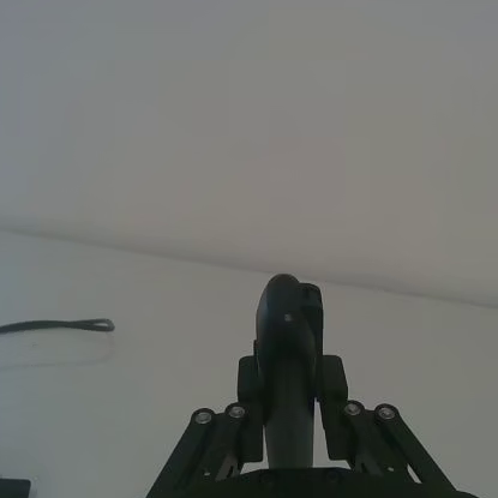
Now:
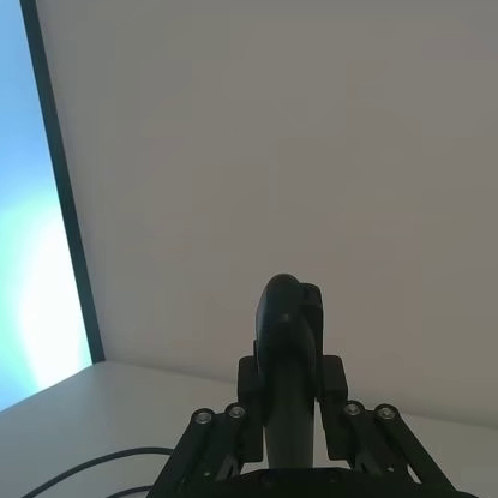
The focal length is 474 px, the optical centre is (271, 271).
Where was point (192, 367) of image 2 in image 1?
[69, 233]
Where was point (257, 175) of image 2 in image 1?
[137, 17]
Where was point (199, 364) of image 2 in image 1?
[76, 229]
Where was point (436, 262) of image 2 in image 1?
[316, 125]
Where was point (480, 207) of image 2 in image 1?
[361, 69]
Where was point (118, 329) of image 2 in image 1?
out of view
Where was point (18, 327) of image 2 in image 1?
out of view
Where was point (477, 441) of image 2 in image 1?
[338, 296]
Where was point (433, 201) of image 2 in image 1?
[317, 59]
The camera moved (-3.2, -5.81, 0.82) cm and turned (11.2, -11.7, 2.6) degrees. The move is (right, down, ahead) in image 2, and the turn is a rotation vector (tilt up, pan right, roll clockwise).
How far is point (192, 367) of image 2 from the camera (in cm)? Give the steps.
In image 1: (69, 233)
Lens distortion: small
With the camera's turn undone = (69, 233) rotated by (-11.2, 11.7, -2.6) degrees = (176, 332)
Shift in y = 332 - 367 = -35 px
Pixels from centre = 332 - 271 = 61 px
Depth = (focal length × move down - pixels from centre × move ahead) / shift = (474 × (-5.81) - 61 × 0.82) / (-35) = (-2753.94 - 50.02) / (-35) = -2803.96 / (-35) = 80.1 cm
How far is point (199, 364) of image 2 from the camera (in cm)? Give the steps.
In image 1: (76, 229)
Lens distortion: small
With the camera's turn undone = (76, 229) rotated by (-11.2, 11.7, -2.6) degrees = (182, 328)
Shift in y = 328 - 364 = -36 px
Pixels from centre = 328 - 271 = 57 px
Depth = (focal length × move down - pixels from centre × move ahead) / shift = (474 × (-5.81) - 57 × 0.82) / (-36) = (-2753.94 - 46.74) / (-36) = -2800.68 / (-36) = 77.8 cm
